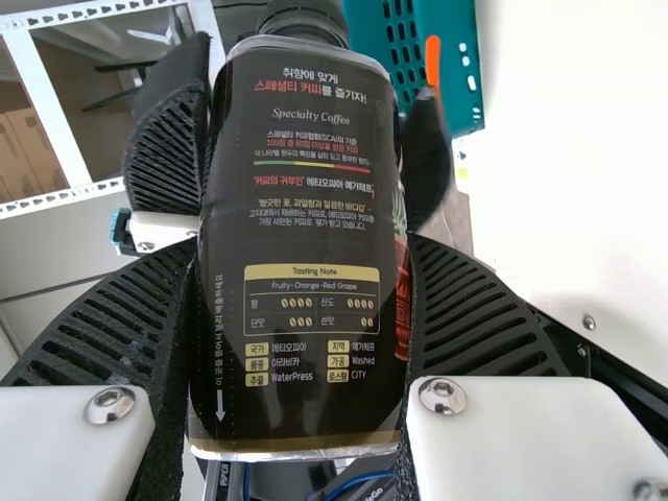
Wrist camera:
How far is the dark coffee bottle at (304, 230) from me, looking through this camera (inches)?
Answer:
Approx. 3.7 in.
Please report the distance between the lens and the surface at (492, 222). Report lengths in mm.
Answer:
Approx. 508 mm.
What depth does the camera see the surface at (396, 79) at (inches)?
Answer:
Approx. 26.2 in.
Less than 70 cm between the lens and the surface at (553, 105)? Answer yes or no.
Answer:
Yes.
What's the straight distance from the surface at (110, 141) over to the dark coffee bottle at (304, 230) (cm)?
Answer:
Approx. 123.0 cm.
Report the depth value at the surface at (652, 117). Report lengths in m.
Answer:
Approx. 0.271 m.
